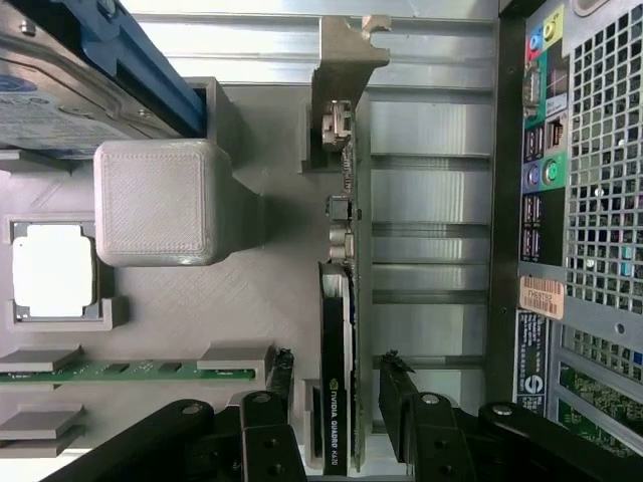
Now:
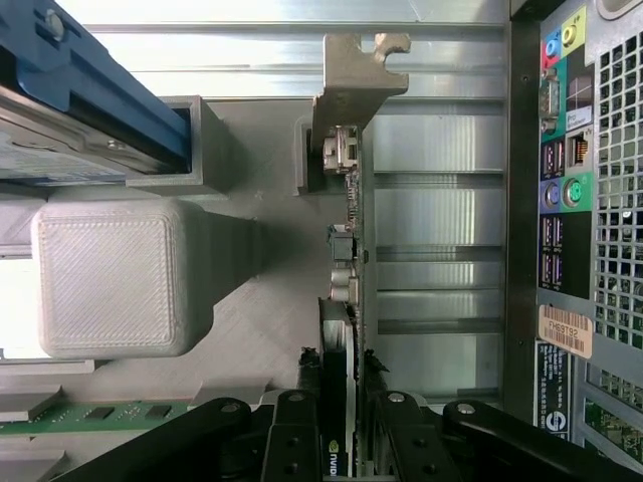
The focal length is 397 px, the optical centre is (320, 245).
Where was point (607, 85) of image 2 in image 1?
[579, 74]
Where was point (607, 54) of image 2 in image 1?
[580, 47]
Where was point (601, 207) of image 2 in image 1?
[573, 182]
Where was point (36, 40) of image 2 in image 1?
[96, 14]
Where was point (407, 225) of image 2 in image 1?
[401, 203]
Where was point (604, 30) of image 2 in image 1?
[578, 26]
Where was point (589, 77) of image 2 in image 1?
[565, 68]
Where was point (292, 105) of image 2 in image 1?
[297, 90]
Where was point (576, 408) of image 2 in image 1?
[552, 372]
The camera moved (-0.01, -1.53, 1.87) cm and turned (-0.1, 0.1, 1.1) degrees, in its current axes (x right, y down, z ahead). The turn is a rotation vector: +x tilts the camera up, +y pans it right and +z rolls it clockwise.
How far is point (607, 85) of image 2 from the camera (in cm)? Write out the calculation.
Match in image 1: (579, 74)
Lens distortion: small
With the camera's turn undone = (579, 74) rotated by (0.1, -0.1, -1.1) degrees = (575, 68)
Shift in x = 575 − 607 = -32 px
Pixels from centre = 575 − 320 = 255 px
Depth = (focal length × move right − pixels from centre × move ahead) / shift = (397 × (-0.01) − 255 × 1.87) / (-32) = (-3.97 − 476.85) / (-32) = -480.82 / (-32) = 15.0 cm
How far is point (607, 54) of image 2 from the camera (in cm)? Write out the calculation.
Match in image 1: (580, 47)
Lens distortion: small
With the camera's turn undone = (580, 47) rotated by (0.1, -0.1, -1.1) degrees = (575, 41)
Shift in x = 575 − 607 = -32 px
Pixels from centre = 575 − 320 = 255 px
Depth = (focal length × move right − pixels from centre × move ahead) / shift = (397 × (-0.01) − 255 × 1.87) / (-32) = (-3.97 − 476.85) / (-32) = -480.82 / (-32) = 15.0 cm
